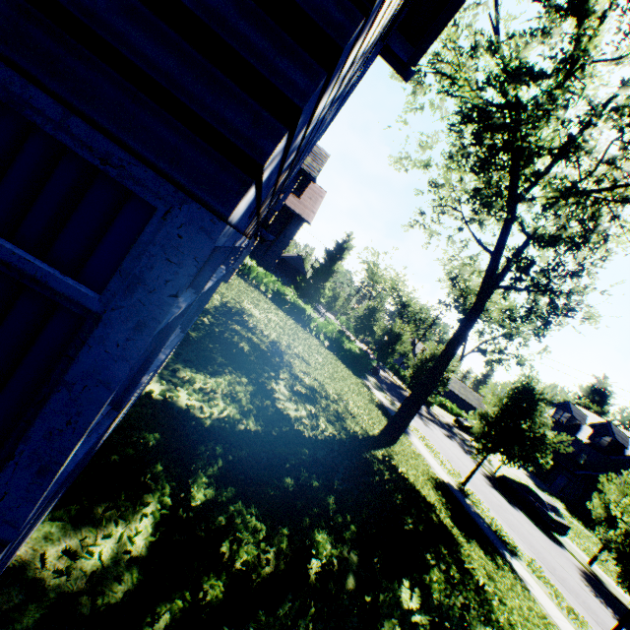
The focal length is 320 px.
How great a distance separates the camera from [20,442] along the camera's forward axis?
4.04ft

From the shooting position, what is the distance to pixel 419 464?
14852mm

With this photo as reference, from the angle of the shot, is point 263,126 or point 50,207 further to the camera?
point 50,207

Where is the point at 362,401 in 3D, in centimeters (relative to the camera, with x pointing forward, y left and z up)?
(1792, -272, -490)

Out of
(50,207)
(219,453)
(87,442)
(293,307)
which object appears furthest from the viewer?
(293,307)

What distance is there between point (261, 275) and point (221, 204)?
24.1 meters

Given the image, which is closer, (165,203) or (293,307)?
(165,203)

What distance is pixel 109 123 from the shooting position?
1072 millimetres

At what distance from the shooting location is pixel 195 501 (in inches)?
138

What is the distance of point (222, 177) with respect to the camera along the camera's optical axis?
1168mm

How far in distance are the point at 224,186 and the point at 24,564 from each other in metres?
2.93

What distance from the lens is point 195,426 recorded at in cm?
457

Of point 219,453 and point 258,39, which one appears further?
point 219,453

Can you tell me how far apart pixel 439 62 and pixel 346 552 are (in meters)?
18.6

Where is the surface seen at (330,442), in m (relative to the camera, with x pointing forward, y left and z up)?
(7.59, -0.37, -3.07)

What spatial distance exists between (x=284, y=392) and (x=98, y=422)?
669 centimetres

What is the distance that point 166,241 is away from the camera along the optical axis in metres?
1.17

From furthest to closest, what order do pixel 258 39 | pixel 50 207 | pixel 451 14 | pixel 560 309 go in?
pixel 560 309 > pixel 451 14 > pixel 50 207 > pixel 258 39

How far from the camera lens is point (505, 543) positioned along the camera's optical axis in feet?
42.6

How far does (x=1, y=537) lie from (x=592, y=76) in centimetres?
1277

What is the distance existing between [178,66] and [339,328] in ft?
123

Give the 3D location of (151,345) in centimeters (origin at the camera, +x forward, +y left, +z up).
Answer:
(214, 112, -20)

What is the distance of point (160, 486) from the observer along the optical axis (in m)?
3.29
